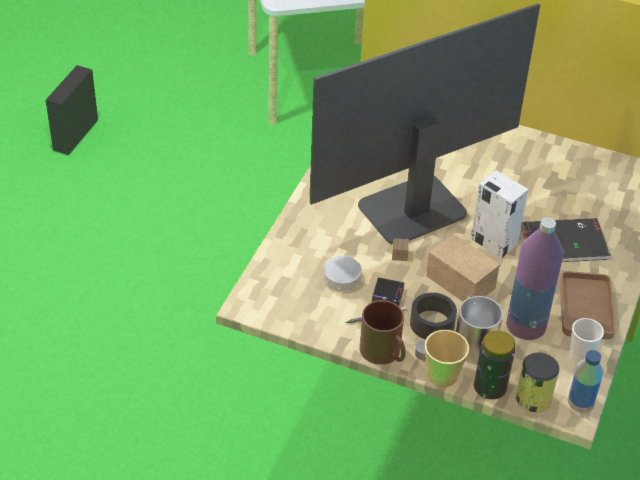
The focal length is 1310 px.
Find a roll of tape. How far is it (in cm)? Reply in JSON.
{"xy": [436, 305], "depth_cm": 285.6}
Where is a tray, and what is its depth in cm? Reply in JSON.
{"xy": [587, 300], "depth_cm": 290.2}
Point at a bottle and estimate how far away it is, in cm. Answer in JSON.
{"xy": [535, 282], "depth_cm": 269.3}
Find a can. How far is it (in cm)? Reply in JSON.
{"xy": [537, 382], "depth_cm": 261.0}
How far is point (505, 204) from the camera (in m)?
2.883
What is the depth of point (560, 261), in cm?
267.0
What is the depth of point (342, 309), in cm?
286.5
